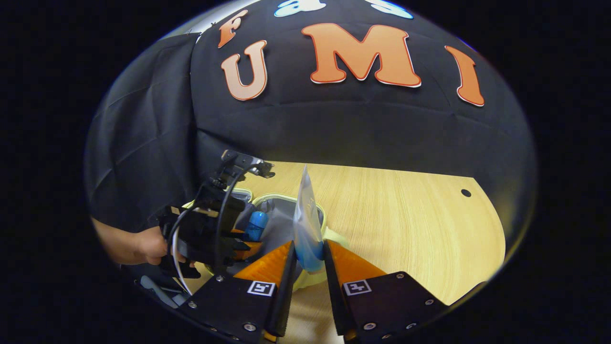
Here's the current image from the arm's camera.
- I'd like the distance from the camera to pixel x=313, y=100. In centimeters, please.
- Around 46.0 cm.
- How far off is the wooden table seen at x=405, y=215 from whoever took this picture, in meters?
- Around 0.353 m.
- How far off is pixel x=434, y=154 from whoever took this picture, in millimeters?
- Around 413 mm.
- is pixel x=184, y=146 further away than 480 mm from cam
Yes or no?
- Yes.
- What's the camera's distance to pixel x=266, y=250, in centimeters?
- Around 31.3 cm.
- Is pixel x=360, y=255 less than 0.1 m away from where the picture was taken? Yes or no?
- No.
